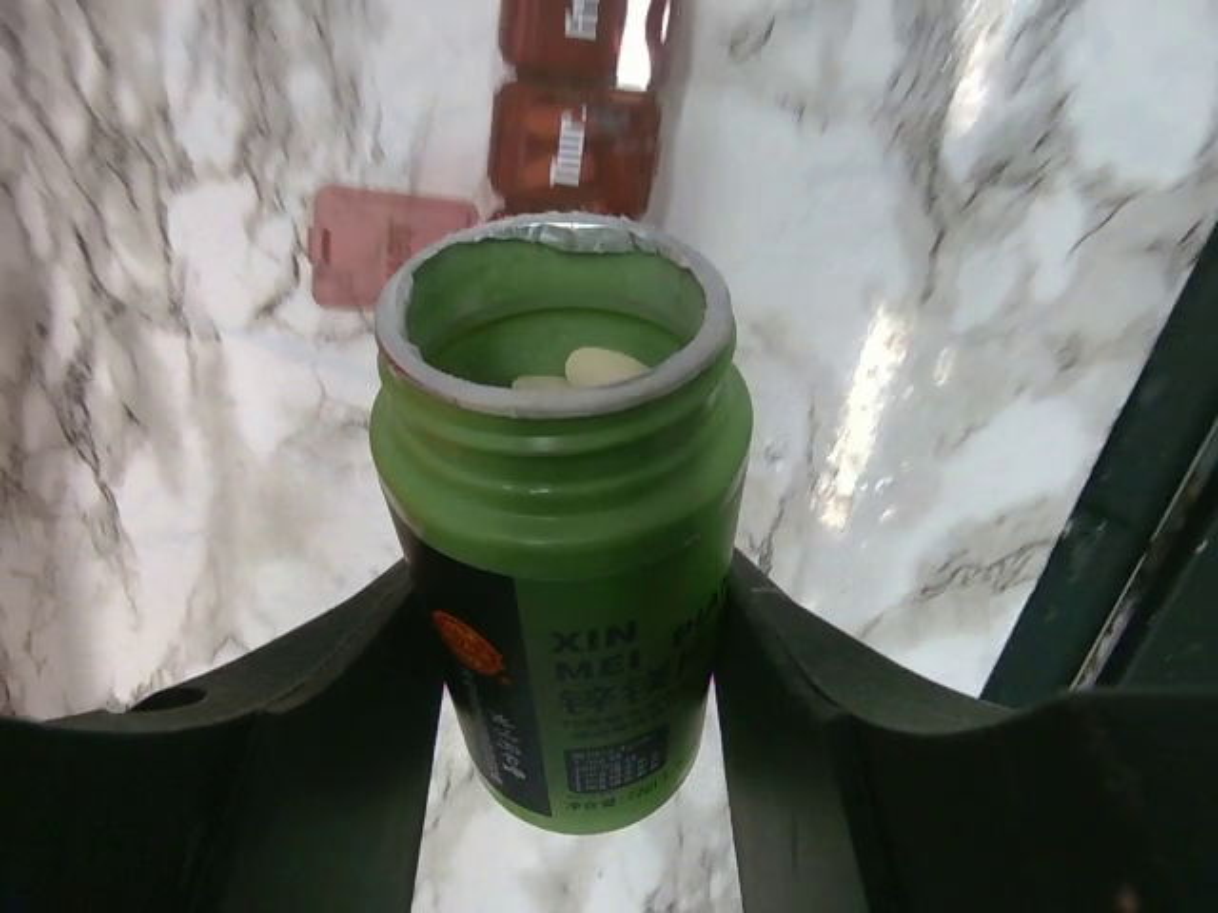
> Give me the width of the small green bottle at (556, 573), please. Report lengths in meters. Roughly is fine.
0.04m.
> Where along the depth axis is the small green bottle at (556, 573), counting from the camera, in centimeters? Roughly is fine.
8cm.
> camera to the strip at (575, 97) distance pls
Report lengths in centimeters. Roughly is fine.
17cm.
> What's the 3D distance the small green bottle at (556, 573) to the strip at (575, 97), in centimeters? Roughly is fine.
13cm.
